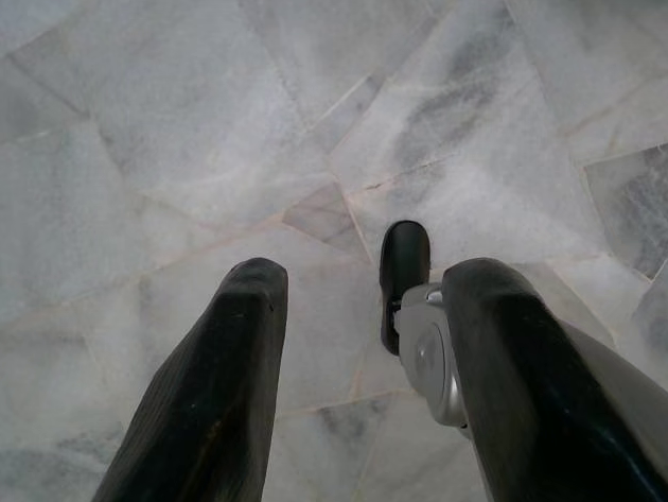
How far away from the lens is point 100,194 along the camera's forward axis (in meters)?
0.64

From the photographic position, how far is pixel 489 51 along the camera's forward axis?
604mm

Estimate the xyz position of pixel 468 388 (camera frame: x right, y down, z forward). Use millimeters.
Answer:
(28, 28, 89)

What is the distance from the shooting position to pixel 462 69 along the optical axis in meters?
0.61

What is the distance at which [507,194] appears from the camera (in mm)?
616

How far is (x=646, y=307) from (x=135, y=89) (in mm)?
810

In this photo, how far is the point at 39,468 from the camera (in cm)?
68.1

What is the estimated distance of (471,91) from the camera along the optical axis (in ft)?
1.99

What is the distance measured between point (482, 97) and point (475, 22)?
103 millimetres

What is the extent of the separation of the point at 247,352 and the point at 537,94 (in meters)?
0.66

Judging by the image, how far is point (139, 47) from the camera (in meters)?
0.62

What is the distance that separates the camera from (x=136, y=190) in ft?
2.09

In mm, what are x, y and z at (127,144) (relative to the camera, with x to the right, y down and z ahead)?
(-304, -156, 633)

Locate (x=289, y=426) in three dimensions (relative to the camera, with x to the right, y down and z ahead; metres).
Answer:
(-0.067, 0.264, 0.649)

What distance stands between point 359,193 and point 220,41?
296 mm

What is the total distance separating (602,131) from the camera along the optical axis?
608mm

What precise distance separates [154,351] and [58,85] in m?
0.42

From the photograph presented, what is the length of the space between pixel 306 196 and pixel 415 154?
0.17m
